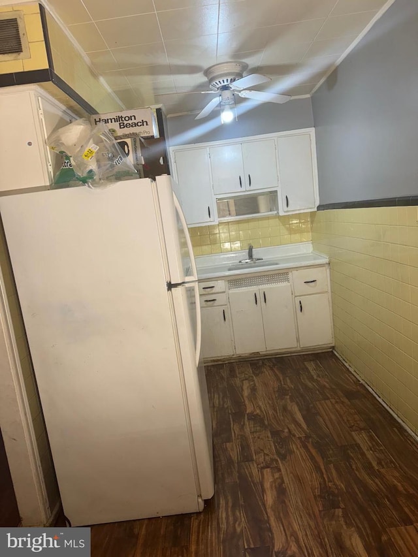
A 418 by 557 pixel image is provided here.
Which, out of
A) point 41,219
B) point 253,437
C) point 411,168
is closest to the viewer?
point 41,219

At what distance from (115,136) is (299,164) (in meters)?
2.16

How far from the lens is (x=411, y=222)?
2.06 metres

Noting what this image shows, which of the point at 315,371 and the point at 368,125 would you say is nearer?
the point at 368,125

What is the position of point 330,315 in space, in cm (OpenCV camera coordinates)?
(116, 35, 361)

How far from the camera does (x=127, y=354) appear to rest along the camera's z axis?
1.79 metres

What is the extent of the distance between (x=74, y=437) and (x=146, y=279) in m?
0.87

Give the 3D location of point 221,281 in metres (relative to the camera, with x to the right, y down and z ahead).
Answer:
(0.12, 0.02, 3.56)

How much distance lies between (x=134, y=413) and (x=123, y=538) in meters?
0.59

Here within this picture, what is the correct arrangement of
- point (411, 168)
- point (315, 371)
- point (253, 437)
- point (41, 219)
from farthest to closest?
point (315, 371) → point (253, 437) → point (411, 168) → point (41, 219)

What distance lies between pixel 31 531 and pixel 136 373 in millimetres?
869

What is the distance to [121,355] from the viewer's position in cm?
179

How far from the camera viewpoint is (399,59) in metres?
2.05

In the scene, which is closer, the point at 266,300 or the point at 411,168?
the point at 411,168

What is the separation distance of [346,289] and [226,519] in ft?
6.63

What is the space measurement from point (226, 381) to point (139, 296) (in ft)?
6.04

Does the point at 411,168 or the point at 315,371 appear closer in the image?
the point at 411,168

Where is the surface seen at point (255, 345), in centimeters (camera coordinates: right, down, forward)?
(45, 65, 365)

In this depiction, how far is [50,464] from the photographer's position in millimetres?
2006

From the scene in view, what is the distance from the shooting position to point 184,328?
1.79 metres

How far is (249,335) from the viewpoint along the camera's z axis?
11.9ft

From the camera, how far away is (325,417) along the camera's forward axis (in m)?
2.57

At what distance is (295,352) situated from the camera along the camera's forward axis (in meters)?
3.72
